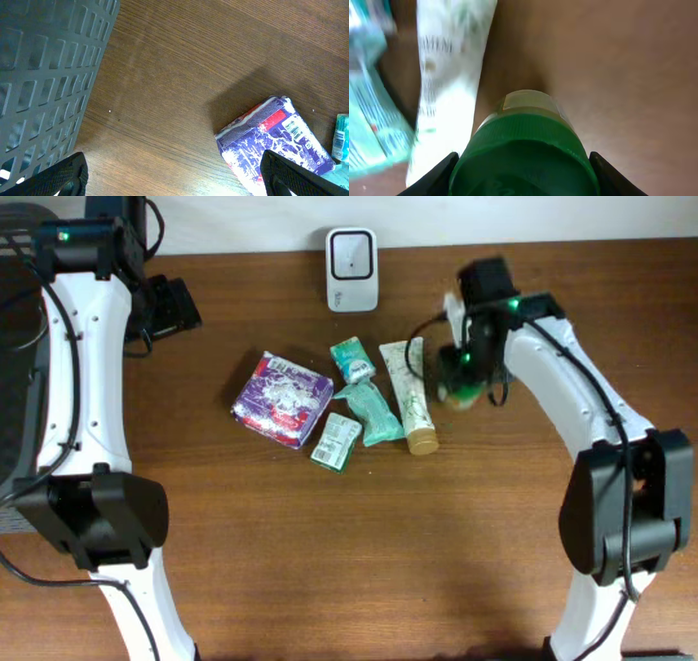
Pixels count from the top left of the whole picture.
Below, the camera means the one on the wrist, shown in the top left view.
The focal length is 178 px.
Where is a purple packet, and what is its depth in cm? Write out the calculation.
Location: (274, 141)
Edge pixels: (237, 177), (308, 126)
Span in the image = sqrt((308 - 237)**2 + (177 - 126)**2) = 87 px
Real span ~ 12.2 cm
Distance = focal length * real span / span in the image = 178 * 12.2 / 87 = 25.0 cm
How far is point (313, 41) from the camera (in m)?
0.277
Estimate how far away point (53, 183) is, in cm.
6.9
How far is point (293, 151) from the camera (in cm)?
24.2
